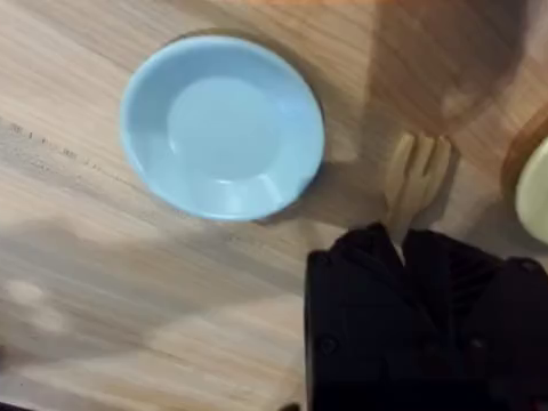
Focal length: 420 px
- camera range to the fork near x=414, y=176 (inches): 7
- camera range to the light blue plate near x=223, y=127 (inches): 7
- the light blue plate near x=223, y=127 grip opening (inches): 3
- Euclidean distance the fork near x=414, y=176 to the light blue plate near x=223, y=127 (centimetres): 9
